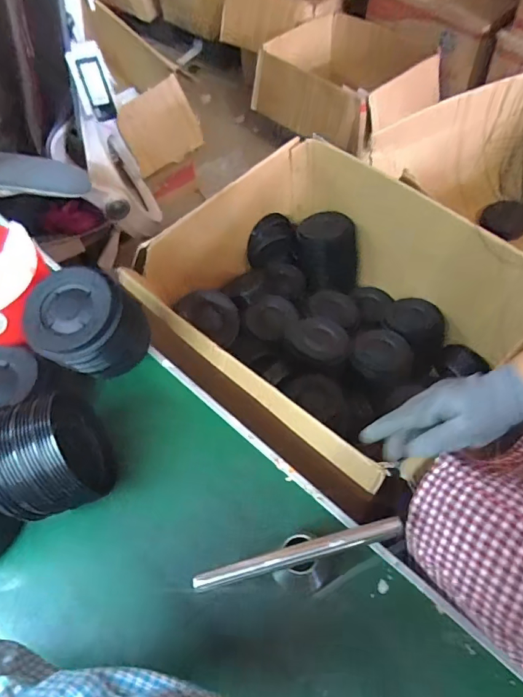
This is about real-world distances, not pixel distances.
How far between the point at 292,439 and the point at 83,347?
28.9 cm

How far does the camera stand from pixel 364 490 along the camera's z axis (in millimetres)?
548

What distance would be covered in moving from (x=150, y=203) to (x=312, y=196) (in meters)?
0.675

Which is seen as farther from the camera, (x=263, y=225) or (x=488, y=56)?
(x=488, y=56)

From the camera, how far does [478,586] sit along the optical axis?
1.254 ft

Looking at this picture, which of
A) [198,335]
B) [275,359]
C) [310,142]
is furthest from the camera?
[310,142]

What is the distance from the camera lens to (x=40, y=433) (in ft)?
1.491

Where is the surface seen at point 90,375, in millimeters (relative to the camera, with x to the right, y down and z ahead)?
(-221, 39, 591)

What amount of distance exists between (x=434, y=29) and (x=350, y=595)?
2.538m

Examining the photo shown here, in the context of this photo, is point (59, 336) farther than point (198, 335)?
No

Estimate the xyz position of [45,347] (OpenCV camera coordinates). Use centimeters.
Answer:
(-25.4, 0.2, 54.2)

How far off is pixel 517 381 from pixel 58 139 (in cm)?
113.2

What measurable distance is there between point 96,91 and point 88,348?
688mm

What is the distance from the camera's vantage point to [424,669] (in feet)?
1.276

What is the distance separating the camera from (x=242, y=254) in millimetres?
1045

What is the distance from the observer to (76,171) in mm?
1029

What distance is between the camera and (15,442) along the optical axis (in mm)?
444

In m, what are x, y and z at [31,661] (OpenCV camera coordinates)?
(-0.166, 0.227, 0.309)

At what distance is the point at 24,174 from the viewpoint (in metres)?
0.982

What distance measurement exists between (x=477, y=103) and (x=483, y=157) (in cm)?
15.9

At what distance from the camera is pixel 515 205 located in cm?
129.2

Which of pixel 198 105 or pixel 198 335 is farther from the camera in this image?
pixel 198 105

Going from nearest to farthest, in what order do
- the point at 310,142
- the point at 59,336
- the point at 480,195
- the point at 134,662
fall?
the point at 134,662 < the point at 59,336 < the point at 310,142 < the point at 480,195
